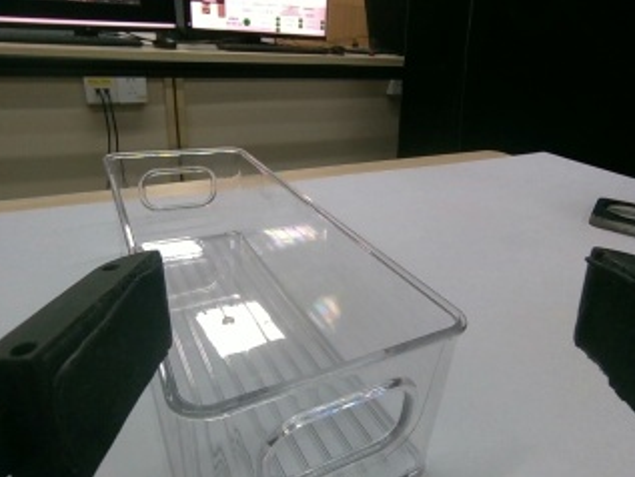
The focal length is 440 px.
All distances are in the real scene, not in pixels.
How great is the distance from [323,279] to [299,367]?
50 mm

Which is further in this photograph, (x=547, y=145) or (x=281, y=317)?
(x=547, y=145)

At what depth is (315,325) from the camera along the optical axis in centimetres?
26.3

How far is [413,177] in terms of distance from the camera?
55.6cm

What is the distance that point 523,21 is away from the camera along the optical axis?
145.9 cm

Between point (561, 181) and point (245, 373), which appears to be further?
point (561, 181)

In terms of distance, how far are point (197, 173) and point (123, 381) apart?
0.918ft

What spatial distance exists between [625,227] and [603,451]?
30.6cm

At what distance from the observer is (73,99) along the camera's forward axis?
4.240 feet

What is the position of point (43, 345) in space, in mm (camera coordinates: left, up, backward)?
(36, -14, -57)

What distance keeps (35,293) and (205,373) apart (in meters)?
0.145

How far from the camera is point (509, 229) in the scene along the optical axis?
0.414 meters

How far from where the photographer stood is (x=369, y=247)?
198 millimetres

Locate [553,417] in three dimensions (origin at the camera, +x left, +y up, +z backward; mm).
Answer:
(-115, -87, -207)

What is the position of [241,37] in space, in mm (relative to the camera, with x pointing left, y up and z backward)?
(315, 837, -1807)

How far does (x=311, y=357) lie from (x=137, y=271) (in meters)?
0.172

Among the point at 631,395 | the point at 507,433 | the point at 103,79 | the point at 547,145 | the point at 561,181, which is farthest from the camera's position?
the point at 547,145

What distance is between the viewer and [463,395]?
0.717 ft

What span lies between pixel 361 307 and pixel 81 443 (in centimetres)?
16.1

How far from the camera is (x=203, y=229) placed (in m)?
0.359

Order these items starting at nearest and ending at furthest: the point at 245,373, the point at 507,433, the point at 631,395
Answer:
the point at 631,395 → the point at 507,433 → the point at 245,373

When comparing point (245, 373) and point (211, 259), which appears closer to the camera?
point (245, 373)

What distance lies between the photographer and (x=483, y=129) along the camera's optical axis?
1.639 meters
